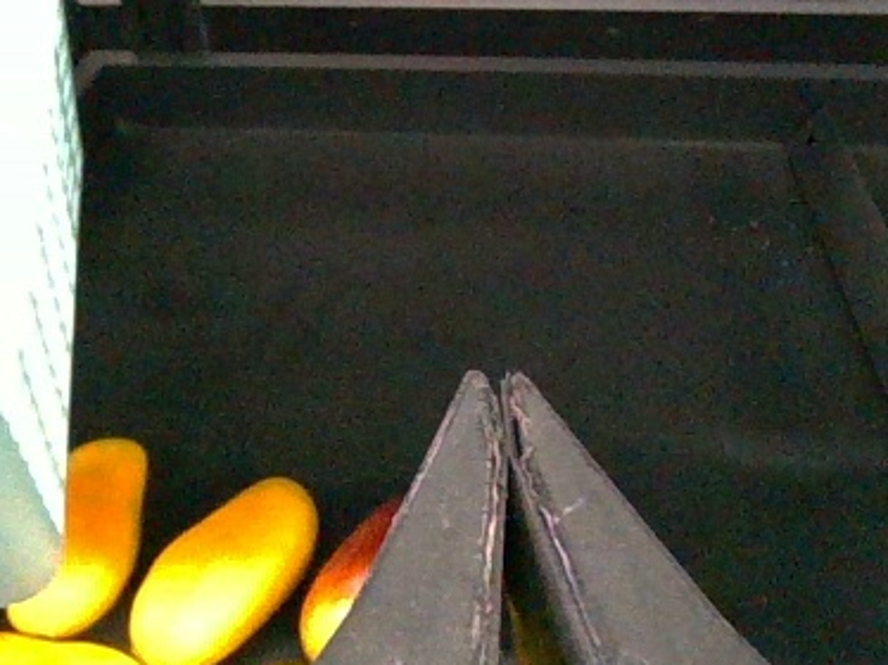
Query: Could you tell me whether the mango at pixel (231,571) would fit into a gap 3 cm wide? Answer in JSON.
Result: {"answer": false}
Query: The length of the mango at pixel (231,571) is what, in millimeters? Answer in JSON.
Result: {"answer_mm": 118}
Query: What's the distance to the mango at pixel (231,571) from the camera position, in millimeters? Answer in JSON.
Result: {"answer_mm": 484}
